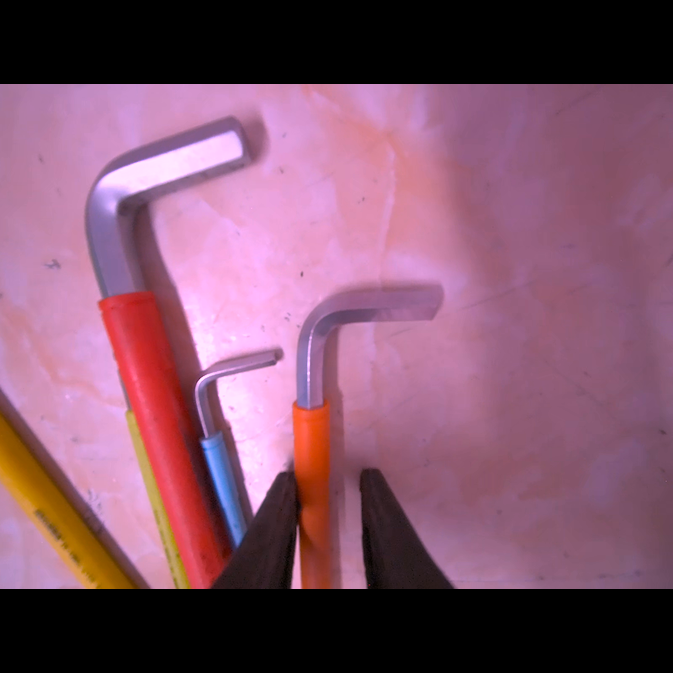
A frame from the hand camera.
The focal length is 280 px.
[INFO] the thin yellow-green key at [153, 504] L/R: left
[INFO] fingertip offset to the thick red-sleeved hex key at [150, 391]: left by 0.052 meters, then up by 0.037 meters, then forward by 0.004 meters
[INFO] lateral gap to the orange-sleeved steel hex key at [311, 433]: left by 0.004 meters
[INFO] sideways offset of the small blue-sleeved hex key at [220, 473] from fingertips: left by 0.035 meters
